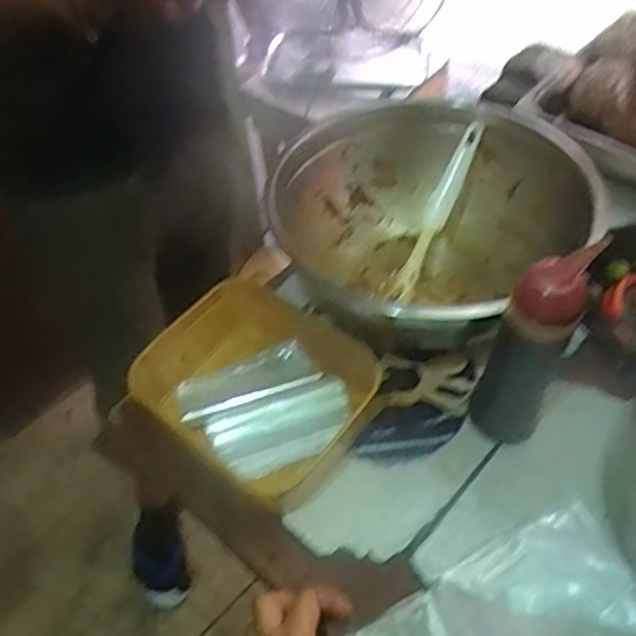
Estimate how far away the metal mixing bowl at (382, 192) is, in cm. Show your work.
Opposite edges: (269, 222), (608, 222)
Actual span ≈ 36.6 cm
Span in pixels = 608 - 269 = 339 px
Focal length ≈ 680 px
Depth = focal length × actual span / span in pixels = 680 × 36.6 / 339 = 73.4 cm
